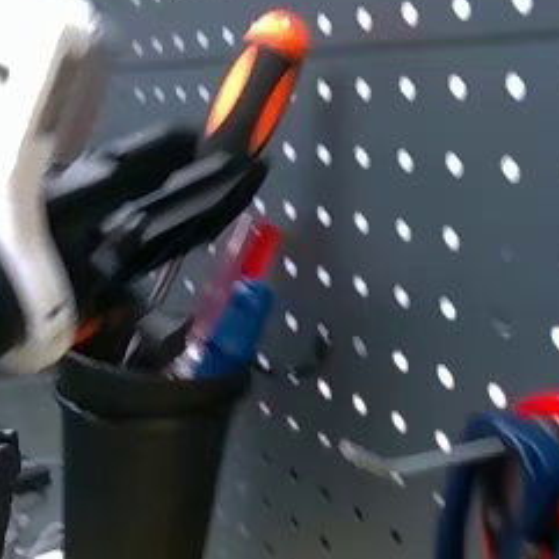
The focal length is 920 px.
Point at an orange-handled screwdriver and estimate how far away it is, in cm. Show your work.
Position in the image: (253, 93)
Endpoints: (228, 75), (287, 104)
Apparent size = √((287 − 228)² + (104 − 75)²) = 66 px
Physical size ≈ 2.2 cm
Depth = focal length × physical size / apparent size = 920 × 2.2 / 66 = 30.7 cm
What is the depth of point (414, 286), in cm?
31.0
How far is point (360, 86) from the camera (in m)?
0.32
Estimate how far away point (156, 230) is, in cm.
29.8
